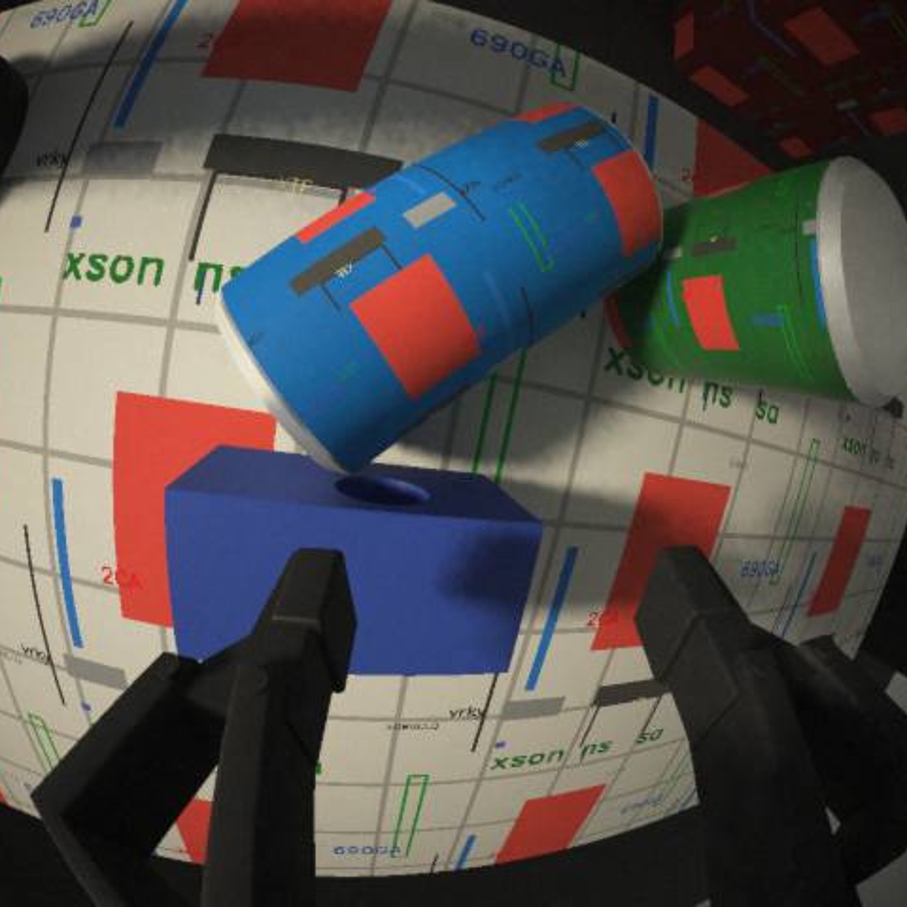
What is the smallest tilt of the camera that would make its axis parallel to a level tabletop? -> 71 degrees
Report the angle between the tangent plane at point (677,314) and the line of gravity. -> 0 degrees
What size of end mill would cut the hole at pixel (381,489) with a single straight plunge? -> 0.03 m
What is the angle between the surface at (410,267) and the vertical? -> 83 degrees
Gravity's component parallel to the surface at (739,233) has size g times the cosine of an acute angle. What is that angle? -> 0 degrees
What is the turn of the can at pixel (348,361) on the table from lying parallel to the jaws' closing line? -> 35 degrees
